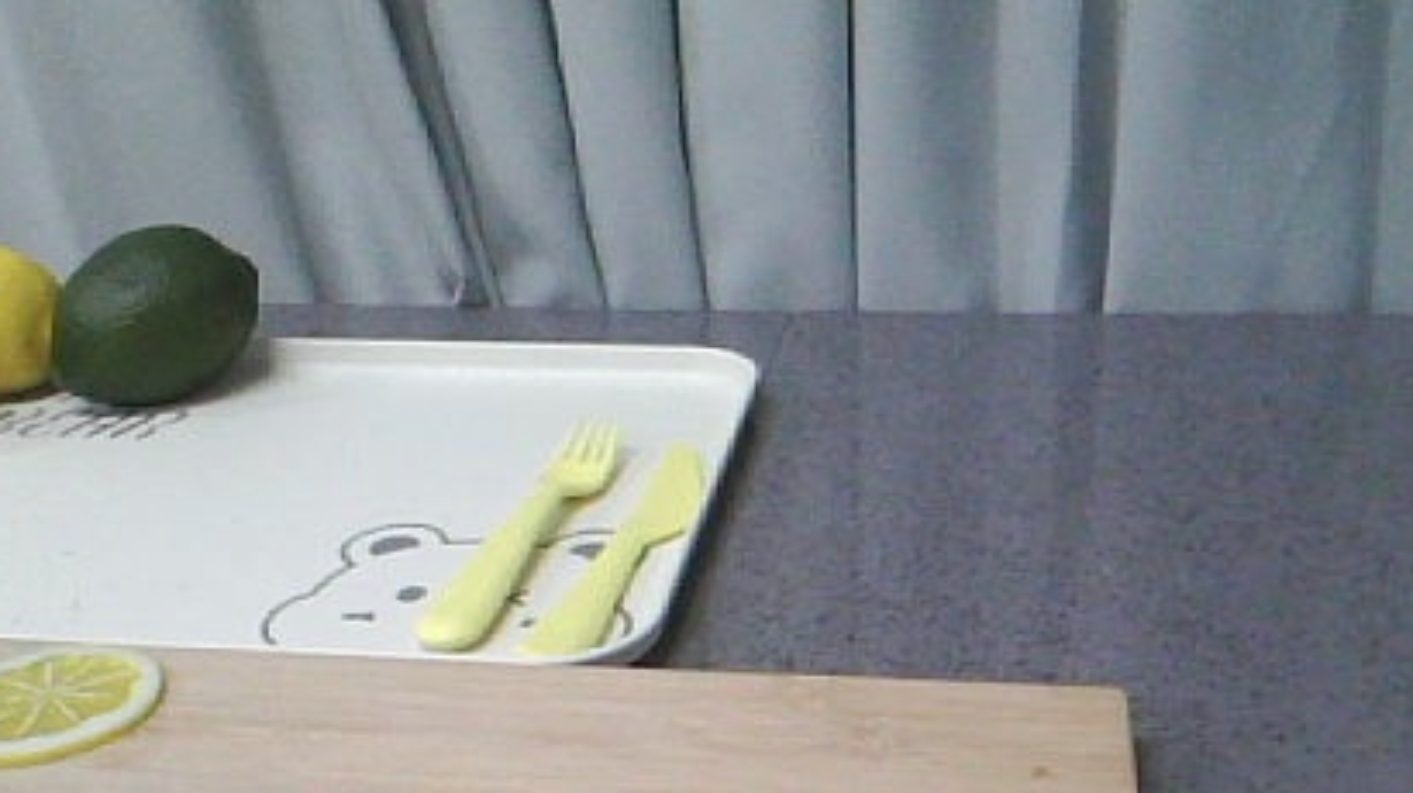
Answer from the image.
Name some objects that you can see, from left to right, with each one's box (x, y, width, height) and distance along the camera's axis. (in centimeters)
- yellow fork: [417, 424, 203, 228]; 61.5 cm
- yellow knife: [520, 445, 186, 210]; 58.2 cm

